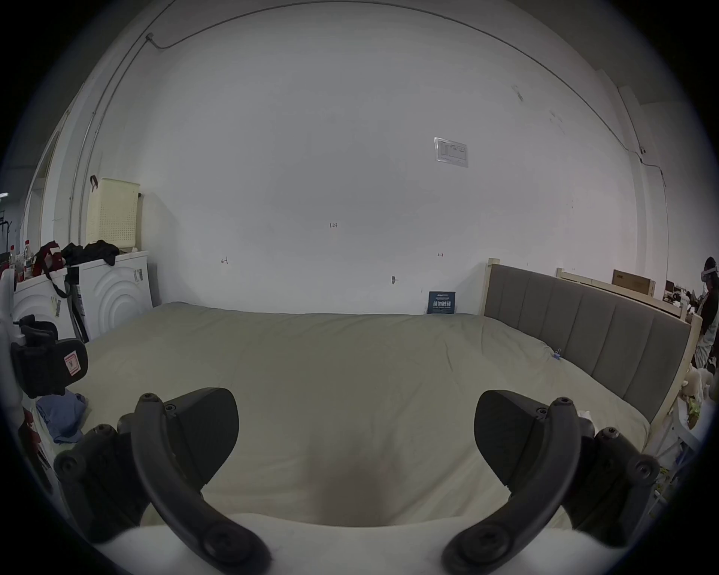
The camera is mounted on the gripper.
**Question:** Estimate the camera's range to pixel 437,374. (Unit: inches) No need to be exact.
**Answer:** Around 23 in.

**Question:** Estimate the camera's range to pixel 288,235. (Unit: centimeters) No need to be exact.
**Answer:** Somewhere near 107 cm.

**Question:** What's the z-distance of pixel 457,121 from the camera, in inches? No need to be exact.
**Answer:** 39 in from the camera.

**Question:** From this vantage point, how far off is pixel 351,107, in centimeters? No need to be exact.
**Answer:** Looks like 94 cm.

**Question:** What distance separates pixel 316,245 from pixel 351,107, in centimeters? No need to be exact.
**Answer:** It comes to 85 cm.

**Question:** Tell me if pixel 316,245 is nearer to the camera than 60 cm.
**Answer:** No.

